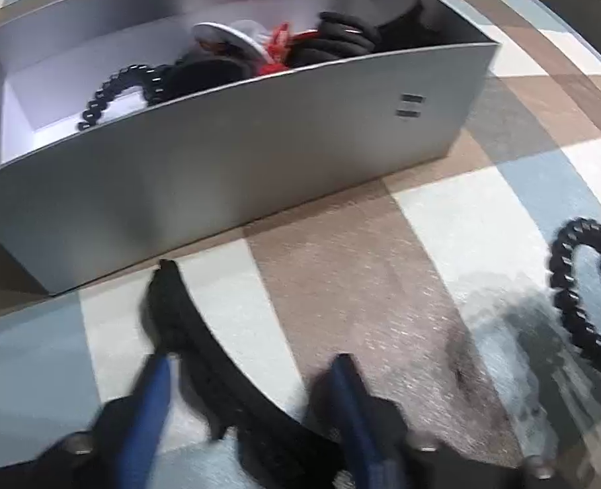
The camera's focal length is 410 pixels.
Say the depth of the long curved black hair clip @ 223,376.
That's 11.1 cm.
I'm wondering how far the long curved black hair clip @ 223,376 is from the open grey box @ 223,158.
Roughly 6.3 cm.
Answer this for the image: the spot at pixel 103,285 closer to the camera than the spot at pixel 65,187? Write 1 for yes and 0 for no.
0
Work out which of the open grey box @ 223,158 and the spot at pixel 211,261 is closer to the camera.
That would be the open grey box @ 223,158.
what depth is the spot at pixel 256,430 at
Close to 10.6 cm.
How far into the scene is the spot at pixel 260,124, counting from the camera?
It's 10.9 cm away.
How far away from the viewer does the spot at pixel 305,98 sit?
About 10.9 cm.
